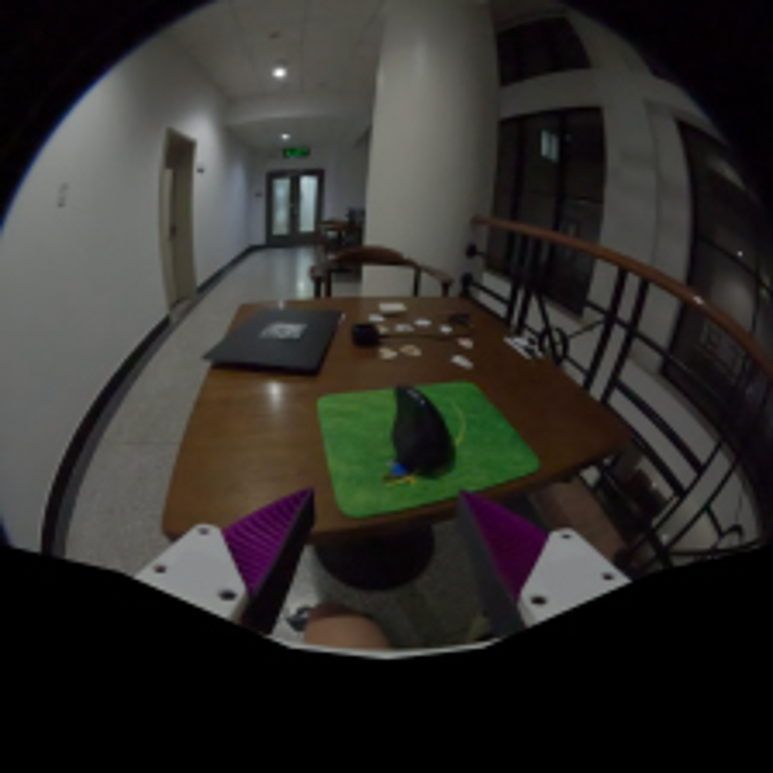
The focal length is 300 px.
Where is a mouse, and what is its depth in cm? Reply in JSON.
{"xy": [422, 439], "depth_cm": 31.6}
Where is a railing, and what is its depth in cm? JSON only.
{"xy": [626, 353], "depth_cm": 75.2}
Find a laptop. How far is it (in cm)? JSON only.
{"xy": [270, 339], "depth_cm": 55.9}
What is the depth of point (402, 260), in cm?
146.1
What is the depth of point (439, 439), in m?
0.314
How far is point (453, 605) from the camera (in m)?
0.754
